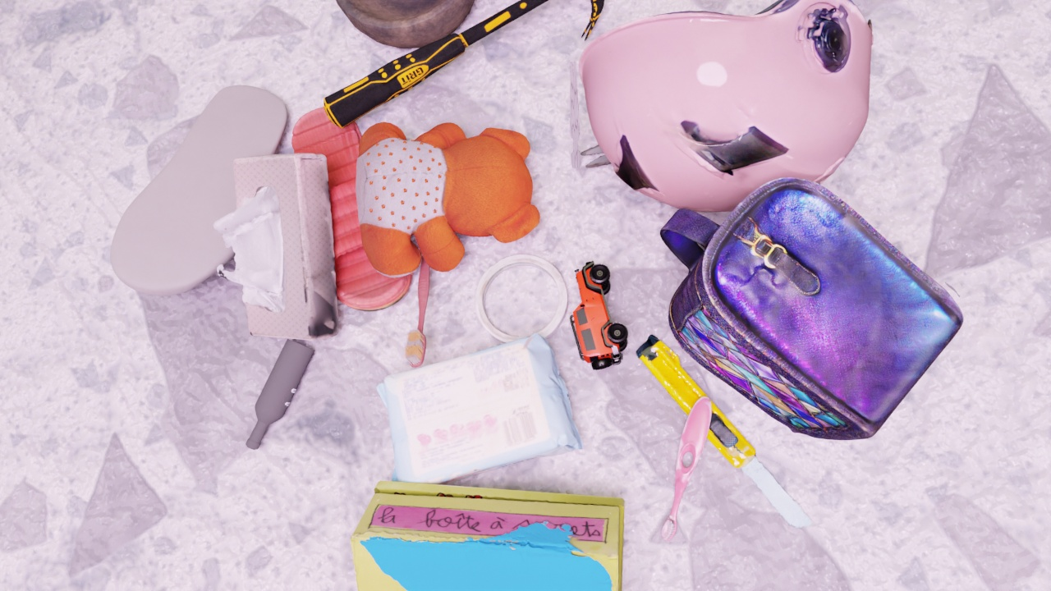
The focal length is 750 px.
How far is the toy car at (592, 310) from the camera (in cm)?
71.6
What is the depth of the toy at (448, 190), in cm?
74.0
